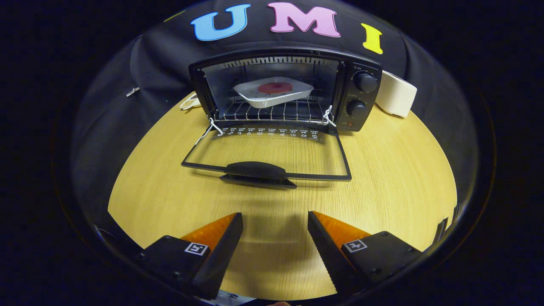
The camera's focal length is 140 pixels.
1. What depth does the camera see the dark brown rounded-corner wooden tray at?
No dark brown rounded-corner wooden tray in view.
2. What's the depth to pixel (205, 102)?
Around 21.6 centimetres.
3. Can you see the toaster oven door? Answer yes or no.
Yes.
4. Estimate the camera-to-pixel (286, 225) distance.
Around 16.2 centimetres.
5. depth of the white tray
Around 22.9 centimetres.
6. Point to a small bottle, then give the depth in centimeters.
No small bottle in this image.
